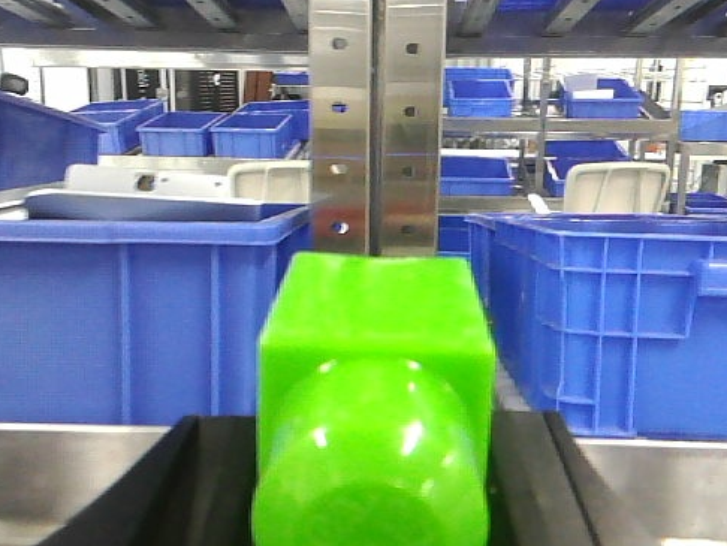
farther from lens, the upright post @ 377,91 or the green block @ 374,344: The upright post.
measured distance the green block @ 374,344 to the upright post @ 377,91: 53.4 cm.
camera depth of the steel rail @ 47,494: 50.5 cm.
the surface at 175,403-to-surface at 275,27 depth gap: 48.5 cm.
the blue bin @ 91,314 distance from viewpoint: 52.5 cm.
